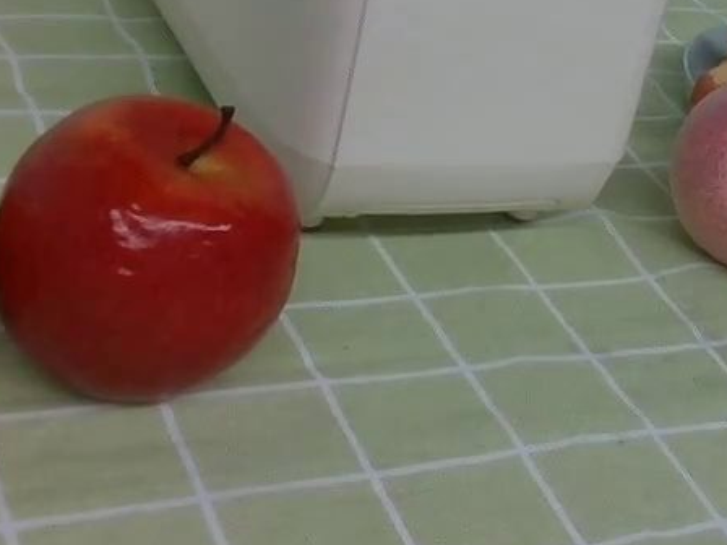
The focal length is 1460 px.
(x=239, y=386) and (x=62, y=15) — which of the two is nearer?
(x=239, y=386)

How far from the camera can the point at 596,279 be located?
1.698 feet

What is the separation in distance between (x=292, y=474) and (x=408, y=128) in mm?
119

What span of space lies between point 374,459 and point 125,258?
97 millimetres

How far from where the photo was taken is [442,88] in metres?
0.455

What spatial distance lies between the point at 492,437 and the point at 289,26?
0.139 m

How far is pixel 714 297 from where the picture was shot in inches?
20.75

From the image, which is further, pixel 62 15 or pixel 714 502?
pixel 62 15

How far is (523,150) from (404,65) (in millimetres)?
58

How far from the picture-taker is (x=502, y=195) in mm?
494

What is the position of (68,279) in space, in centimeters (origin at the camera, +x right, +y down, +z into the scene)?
(-7.0, 0.1, 36.5)

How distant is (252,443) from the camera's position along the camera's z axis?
0.407m

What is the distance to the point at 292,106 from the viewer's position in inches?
17.88

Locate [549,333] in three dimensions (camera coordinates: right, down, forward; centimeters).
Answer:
(6.2, 2.0, 48.5)

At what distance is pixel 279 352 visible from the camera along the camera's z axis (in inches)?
17.46

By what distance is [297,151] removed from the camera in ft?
1.503

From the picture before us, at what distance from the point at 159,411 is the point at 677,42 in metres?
0.406

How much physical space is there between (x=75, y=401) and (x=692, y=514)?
0.579ft

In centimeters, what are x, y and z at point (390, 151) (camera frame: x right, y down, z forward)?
(0.8, -3.8, 46.2)

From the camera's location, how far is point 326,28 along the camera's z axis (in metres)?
0.436
